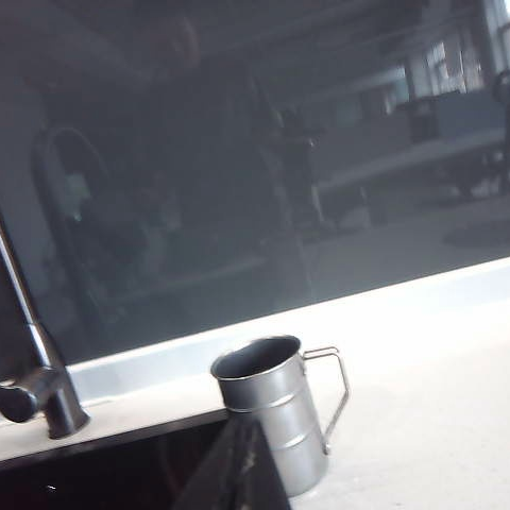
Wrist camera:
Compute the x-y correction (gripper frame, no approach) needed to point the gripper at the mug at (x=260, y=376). left 0.018 m; down 0.179 m
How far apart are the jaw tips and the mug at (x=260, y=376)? 0.262 m
